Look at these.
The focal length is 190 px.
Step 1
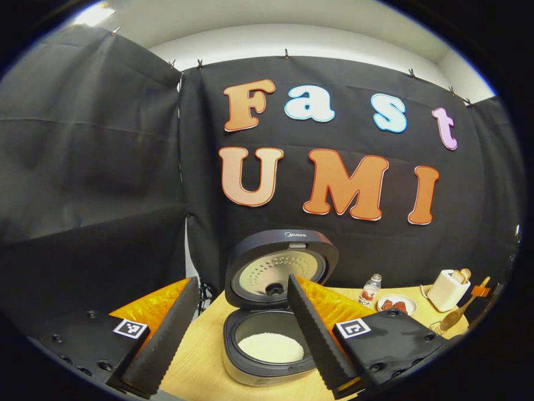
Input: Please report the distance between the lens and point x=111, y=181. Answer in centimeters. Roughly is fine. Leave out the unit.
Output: 51
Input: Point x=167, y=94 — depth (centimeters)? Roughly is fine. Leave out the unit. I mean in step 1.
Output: 77
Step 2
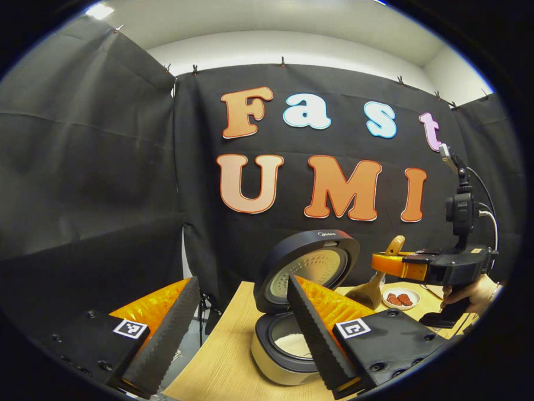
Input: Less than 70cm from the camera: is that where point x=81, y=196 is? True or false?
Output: True
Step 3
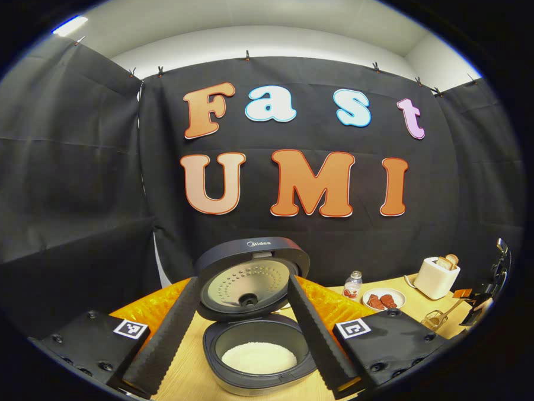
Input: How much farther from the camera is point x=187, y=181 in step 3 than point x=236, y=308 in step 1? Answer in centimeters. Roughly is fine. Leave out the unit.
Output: 27
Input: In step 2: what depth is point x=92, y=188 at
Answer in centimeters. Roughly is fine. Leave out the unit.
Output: 39
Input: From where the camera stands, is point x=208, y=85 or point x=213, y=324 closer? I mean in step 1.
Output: point x=213, y=324
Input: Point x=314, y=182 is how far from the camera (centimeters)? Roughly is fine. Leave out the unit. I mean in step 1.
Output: 82
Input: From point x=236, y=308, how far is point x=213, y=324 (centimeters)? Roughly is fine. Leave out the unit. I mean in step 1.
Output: 13
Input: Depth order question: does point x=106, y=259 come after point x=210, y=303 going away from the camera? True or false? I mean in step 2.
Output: False
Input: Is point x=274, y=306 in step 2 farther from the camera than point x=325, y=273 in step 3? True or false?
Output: False
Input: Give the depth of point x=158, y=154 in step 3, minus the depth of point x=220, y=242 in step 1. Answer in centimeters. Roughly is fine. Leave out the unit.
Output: -21
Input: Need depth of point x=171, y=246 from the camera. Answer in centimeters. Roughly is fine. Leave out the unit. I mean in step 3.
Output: 93
